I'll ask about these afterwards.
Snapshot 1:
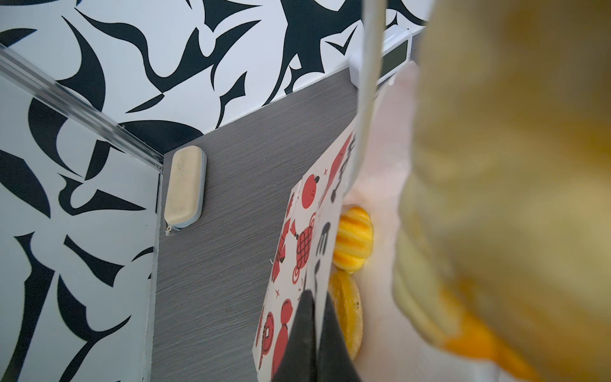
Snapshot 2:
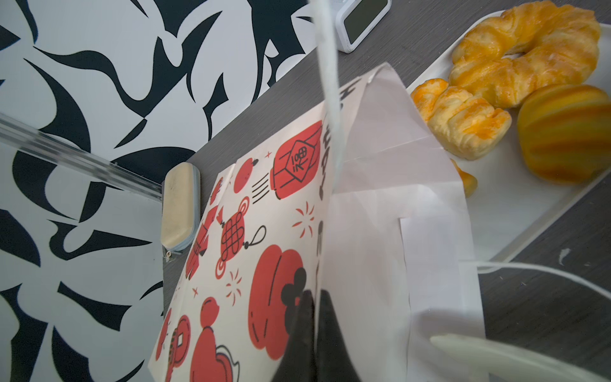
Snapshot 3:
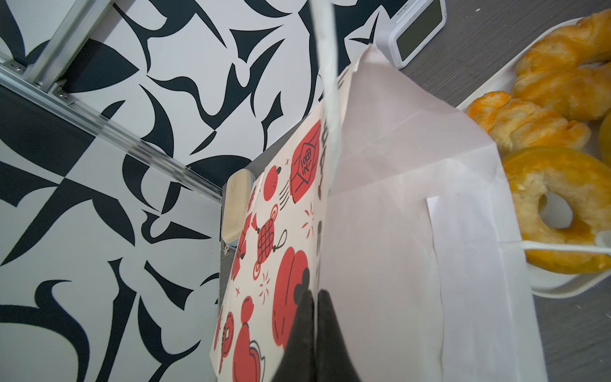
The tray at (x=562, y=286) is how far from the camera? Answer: Around 19.2 cm.
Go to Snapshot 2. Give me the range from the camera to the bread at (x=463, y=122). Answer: Around 23.2 cm.
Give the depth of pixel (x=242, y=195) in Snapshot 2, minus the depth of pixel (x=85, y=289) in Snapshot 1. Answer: -17.9 cm.
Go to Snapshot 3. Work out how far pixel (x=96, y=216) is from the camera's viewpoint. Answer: Around 39.5 cm.
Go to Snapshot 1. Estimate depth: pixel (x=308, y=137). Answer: Around 48.5 cm.
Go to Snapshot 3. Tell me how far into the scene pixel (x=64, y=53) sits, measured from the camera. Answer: Around 38.3 cm.
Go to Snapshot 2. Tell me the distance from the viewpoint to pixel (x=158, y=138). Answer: Around 52.5 cm.
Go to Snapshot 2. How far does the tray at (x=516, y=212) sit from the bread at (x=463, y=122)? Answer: Around 10.2 cm.
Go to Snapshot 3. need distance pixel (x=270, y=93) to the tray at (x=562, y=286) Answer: Around 57.9 cm.
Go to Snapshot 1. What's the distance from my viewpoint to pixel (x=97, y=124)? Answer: Around 48.1 cm.
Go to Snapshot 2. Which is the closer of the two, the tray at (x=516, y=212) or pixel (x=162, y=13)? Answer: The tray at (x=516, y=212).
